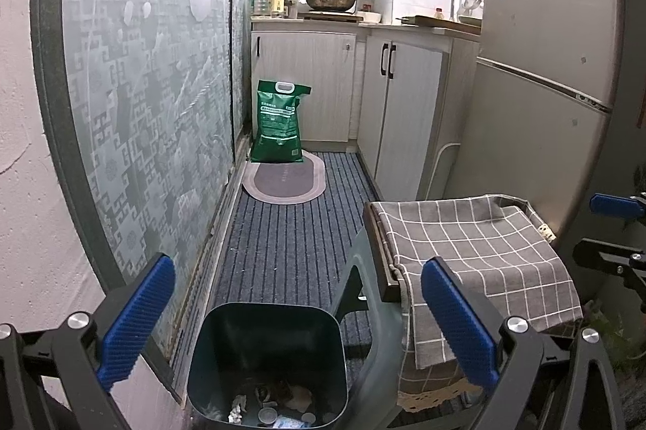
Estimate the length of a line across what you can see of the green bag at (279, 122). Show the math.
True size ≈ 42.1 cm
Opposite edges: (276, 162), (284, 82)
Apparent size = √((284 − 276)² + (162 − 82)²) = 80 px
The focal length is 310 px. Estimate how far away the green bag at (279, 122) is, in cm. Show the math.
Depth = focal length × true size ÷ apparent size = 310 × 42.1 ÷ 80 = 163.1 cm
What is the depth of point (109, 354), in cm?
6.0
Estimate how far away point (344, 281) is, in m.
0.527
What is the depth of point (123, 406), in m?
0.240
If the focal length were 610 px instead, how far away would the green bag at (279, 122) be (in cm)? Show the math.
Depth = focal length × true size ÷ apparent size = 610 × 42.1 ÷ 80 = 321.0 cm
